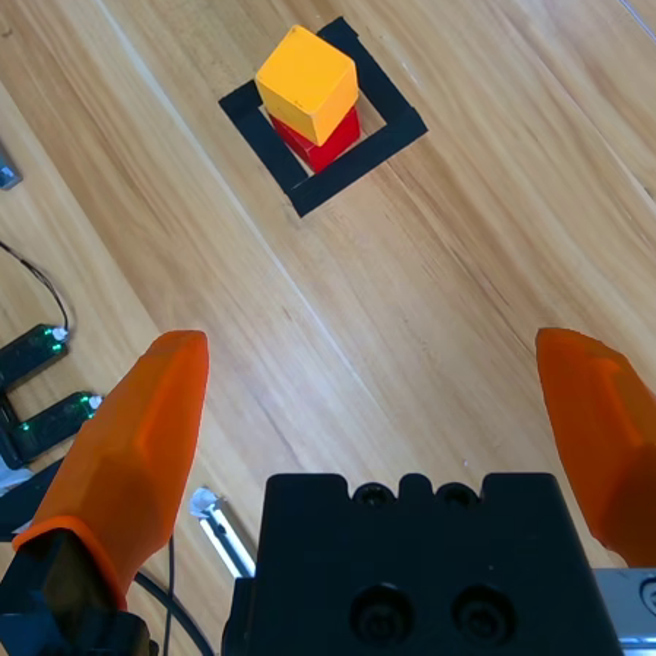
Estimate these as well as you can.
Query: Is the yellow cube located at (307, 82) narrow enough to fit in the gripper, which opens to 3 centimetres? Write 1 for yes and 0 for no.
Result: 0
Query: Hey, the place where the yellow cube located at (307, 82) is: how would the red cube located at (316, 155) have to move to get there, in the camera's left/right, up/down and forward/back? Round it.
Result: left by 0 centimetres / up by 2 centimetres / back by 6 centimetres
